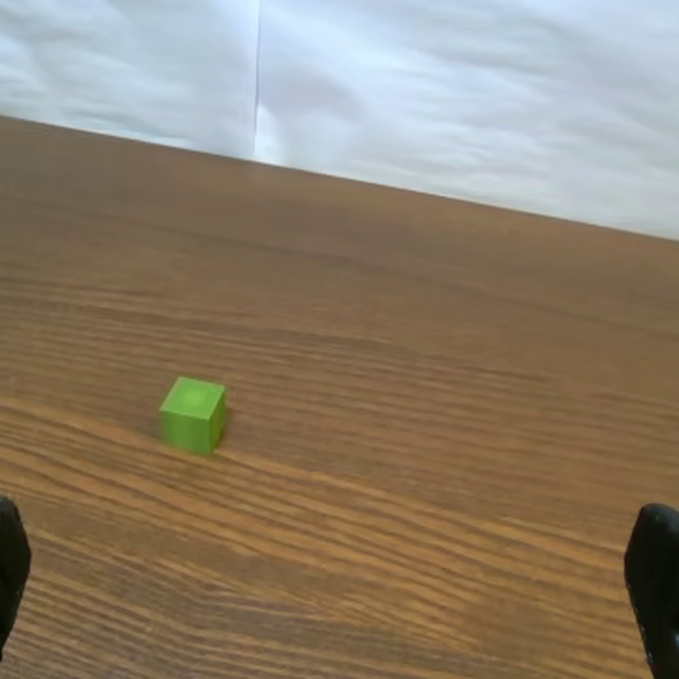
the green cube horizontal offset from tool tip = left: 70 millimetres
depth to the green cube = 320 millimetres
